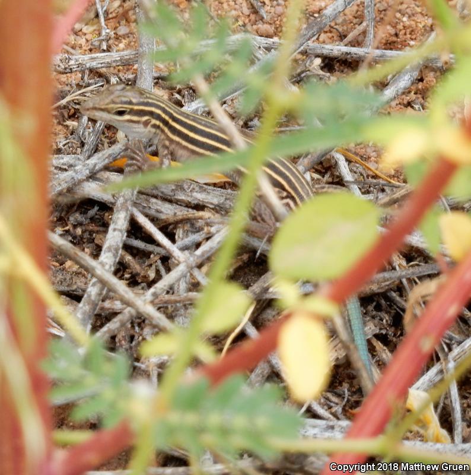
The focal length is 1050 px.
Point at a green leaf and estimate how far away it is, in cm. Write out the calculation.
Pixel: (324, 237)
Edge pixels: (271, 268), (375, 208)
Size in pixels = √((375 − 271)² + (268 − 208)²) = 120 px
Physical size ≈ 3.4 cm
Distance = focal length × physical size / size in pixels = 1050 × 3.4 / 120 = 29.8 cm
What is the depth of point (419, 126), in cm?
27.6
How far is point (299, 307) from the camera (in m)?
0.292
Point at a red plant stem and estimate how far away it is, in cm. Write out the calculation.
Pixel: (271, 331)
Edge pixels: (57, 474), (455, 168)
Size in pixels = √((455 − 57)² + (474 − 168)²) = 502 px
Physical size ≈ 14.0 cm
Distance = focal length × physical size / size in pixels = 1050 × 14.0 / 502 = 29.3 cm
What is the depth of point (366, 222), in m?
0.297
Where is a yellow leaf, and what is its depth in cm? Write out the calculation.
Pixel: (304, 356)
Edge pixels: (301, 311), (308, 400)
Size in pixels = √((308 − 301)² + (400 − 311)²) = 89 px
Physical size ≈ 2.5 cm
Distance = focal length × physical size / size in pixels = 1050 × 2.5 / 89 = 29.5 cm
